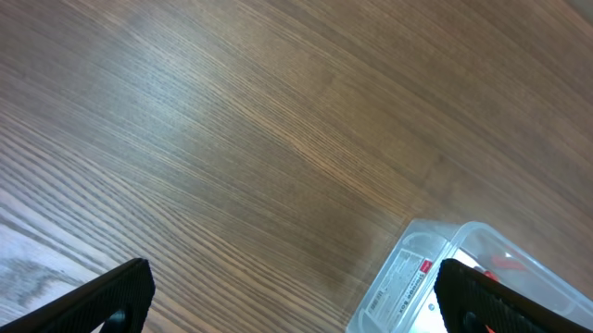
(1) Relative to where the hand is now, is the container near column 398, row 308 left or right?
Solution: Right.
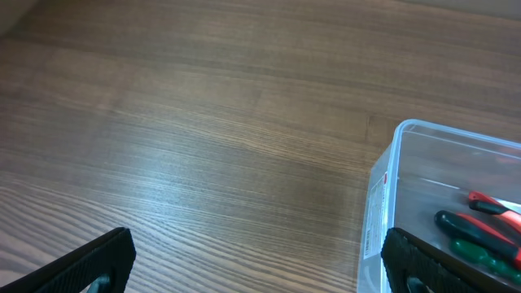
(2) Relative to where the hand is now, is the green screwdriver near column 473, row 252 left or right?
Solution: Right.
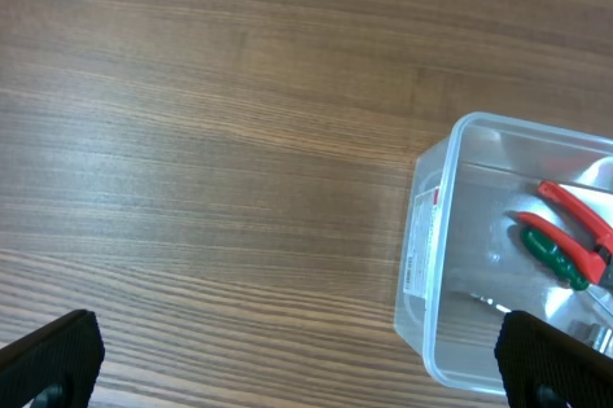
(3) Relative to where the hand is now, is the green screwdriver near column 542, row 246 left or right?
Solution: Right.
